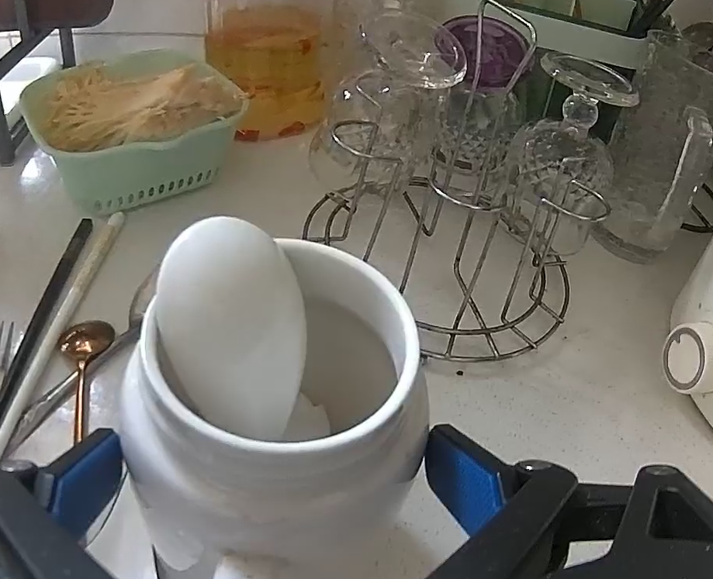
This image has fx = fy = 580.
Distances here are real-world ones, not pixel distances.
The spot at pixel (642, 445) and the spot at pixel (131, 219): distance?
33.5 cm.
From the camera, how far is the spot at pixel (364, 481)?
11.2 cm.
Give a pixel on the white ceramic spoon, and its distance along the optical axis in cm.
(232, 325), 12.4 cm
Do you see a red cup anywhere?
No.
